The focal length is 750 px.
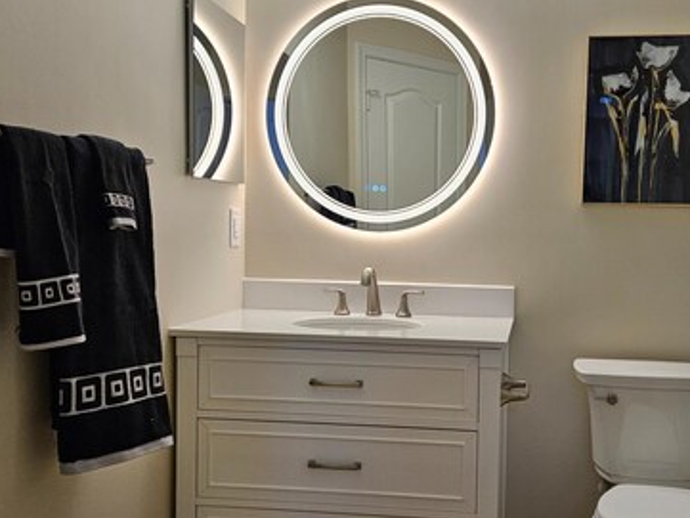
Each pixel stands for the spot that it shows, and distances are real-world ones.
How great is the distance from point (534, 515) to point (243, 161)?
4.84 ft

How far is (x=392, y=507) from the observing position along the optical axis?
1.91 metres

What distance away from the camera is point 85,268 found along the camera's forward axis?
1.53 metres

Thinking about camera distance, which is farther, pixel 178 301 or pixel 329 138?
pixel 329 138

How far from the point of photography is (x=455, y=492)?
1.86 metres

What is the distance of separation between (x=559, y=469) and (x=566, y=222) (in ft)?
2.58

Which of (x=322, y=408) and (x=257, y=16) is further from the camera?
(x=257, y=16)

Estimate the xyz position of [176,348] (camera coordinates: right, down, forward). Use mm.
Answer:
(-432, 235, 2045)

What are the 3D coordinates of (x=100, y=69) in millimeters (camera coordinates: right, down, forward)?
(-522, -409, 1728)

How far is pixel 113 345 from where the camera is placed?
1.56 m

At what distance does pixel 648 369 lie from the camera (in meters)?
2.06

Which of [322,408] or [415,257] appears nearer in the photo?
[322,408]

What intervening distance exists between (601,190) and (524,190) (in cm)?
23

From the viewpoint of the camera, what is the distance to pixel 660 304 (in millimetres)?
2211

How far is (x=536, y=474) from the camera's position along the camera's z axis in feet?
7.72

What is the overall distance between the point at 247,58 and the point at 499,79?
82cm

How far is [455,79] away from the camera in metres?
2.37

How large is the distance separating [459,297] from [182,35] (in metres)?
1.10

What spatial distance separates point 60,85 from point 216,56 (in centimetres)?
76

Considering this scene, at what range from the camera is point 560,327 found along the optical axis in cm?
230

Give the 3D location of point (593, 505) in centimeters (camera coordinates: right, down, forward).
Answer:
(79, 78, 231)
